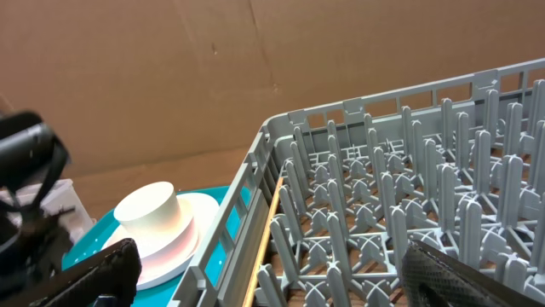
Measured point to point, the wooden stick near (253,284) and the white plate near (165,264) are 12.6 cm apart.
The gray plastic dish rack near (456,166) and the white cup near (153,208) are 38.9 cm apart.
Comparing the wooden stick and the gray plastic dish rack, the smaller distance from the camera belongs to the wooden stick.
